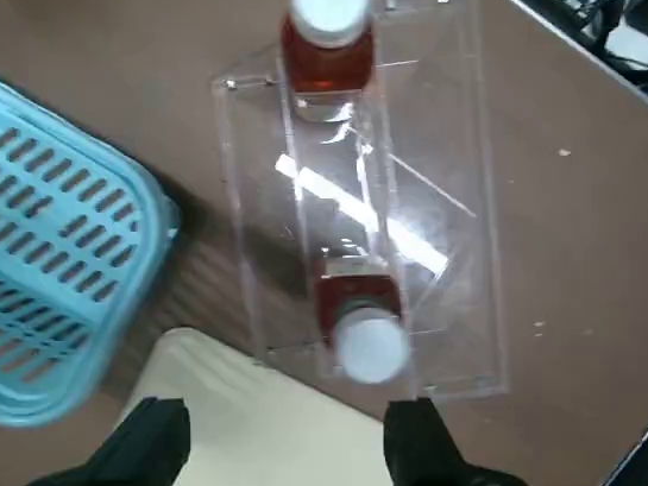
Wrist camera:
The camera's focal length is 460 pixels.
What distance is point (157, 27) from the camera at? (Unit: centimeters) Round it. approximately 50 cm
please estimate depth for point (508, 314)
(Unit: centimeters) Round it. approximately 54 cm
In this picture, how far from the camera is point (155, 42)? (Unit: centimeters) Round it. approximately 50 cm
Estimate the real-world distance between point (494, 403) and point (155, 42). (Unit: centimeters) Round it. approximately 57 cm
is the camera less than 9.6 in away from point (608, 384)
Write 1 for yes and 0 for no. 0
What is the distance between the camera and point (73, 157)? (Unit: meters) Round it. approximately 0.51 m
